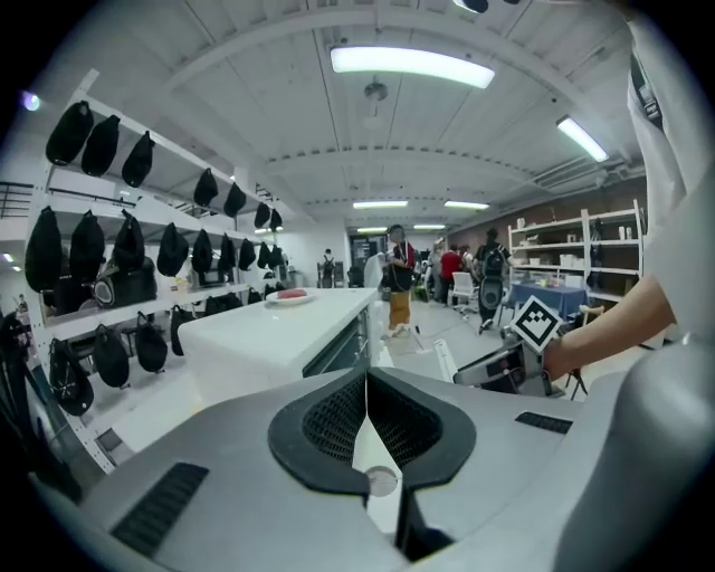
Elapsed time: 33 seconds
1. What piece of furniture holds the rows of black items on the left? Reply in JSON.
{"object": "shelving unit"}
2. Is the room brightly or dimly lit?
Brightly lit
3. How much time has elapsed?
33 seconds
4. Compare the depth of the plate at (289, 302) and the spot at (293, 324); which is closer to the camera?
The spot at (293, 324).
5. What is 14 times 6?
14 times 6 is 84.
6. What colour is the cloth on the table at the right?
Blue
